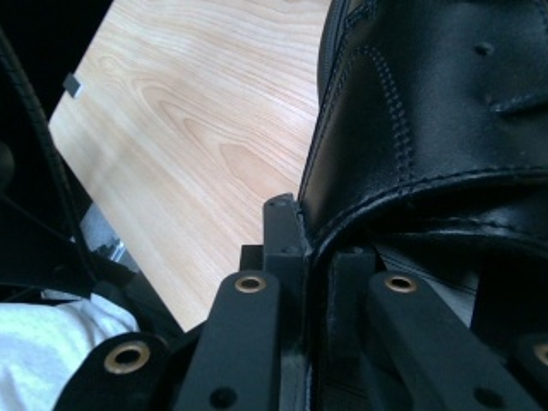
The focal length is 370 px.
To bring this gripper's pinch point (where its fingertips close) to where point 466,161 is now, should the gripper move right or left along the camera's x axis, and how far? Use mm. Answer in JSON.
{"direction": "right", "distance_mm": 31}

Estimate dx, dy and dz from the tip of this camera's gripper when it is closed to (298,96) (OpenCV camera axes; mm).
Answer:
(9, -85, 156)

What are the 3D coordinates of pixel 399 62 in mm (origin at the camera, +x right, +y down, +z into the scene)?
(31, -35, 91)

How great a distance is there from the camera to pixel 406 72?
0.289ft

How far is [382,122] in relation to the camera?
0.086m

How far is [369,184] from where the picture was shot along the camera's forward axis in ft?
0.268

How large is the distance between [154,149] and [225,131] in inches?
3.46

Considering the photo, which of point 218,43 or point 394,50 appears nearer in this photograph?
point 394,50

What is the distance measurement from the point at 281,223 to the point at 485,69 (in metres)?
0.059

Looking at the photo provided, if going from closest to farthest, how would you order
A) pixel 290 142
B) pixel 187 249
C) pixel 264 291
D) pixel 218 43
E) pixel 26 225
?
pixel 264 291 → pixel 290 142 → pixel 187 249 → pixel 218 43 → pixel 26 225

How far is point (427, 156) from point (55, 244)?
466 millimetres

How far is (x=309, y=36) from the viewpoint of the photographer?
277mm

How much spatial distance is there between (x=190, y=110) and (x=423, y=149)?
28.7cm

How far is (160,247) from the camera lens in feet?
1.031

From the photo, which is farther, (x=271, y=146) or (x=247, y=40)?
(x=247, y=40)

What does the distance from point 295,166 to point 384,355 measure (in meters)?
0.193

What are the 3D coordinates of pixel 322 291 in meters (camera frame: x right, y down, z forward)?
(0.011, 0.020, 0.086)

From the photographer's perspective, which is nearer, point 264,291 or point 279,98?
point 264,291

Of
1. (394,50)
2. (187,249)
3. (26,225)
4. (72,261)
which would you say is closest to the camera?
(394,50)

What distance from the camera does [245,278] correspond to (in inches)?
2.97

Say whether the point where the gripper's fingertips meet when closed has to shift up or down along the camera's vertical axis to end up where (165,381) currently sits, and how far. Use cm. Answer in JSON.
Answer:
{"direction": "down", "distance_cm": 2.0}

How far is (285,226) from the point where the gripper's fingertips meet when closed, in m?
0.021

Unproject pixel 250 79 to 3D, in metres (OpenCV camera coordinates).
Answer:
(-0.019, -0.102, 0.301)

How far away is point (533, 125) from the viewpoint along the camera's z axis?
0.079 metres

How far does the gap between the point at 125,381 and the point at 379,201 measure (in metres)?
0.057

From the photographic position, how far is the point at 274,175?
26.3 cm

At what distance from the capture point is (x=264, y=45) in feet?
0.988
